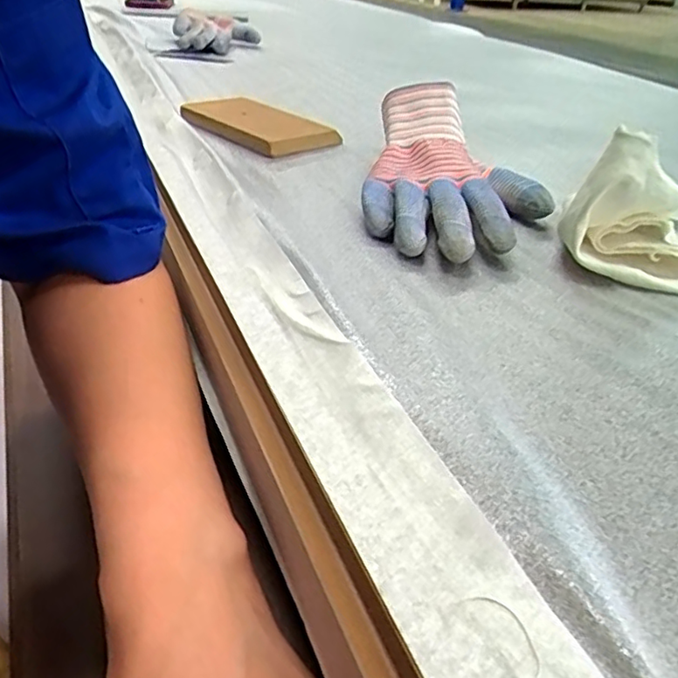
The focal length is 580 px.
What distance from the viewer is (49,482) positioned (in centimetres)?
40.5

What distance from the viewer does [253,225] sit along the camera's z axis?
335 mm

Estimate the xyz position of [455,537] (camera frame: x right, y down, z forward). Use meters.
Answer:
(0.035, 0.059, 0.173)

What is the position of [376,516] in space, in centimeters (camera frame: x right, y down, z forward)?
(1.2, 5.5, 18.2)

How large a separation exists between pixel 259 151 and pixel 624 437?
0.355 m

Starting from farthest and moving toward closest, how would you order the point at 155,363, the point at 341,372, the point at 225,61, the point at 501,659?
the point at 225,61, the point at 155,363, the point at 341,372, the point at 501,659

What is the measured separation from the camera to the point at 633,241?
339 millimetres

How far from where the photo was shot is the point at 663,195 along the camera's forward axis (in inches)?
12.66

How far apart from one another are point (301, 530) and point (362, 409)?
4.9 centimetres

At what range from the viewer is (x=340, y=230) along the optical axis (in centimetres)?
35.2

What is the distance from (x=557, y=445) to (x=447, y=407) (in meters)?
0.042

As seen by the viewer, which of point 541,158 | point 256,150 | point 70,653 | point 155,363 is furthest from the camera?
point 541,158

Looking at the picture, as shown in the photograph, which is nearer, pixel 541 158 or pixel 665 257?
pixel 665 257

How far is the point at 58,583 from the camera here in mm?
338

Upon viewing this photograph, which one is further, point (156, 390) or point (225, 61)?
point (225, 61)

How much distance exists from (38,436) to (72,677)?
0.637 feet

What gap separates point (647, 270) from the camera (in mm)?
329

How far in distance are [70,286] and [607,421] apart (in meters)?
0.253

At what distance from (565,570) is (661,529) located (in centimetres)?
4.5

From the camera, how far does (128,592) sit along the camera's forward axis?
0.195 m

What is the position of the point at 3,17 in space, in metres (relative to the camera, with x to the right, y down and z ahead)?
(-0.127, -0.122, 0.221)

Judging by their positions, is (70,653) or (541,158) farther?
(541,158)

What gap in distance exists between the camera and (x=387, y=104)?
0.469 metres
